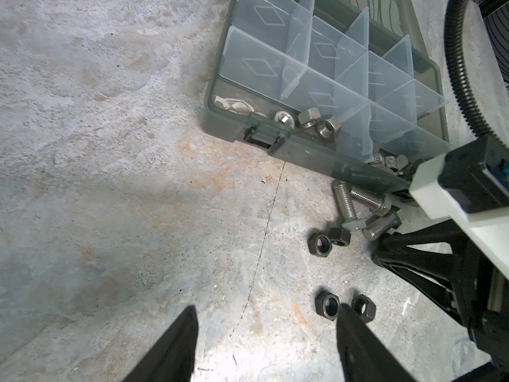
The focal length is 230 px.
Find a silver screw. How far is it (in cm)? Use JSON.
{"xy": [382, 224], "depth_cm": 25.8}
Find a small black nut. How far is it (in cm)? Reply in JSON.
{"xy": [319, 240], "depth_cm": 23.2}
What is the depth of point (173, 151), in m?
0.197
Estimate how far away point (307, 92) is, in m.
0.231
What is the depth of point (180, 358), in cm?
7.4
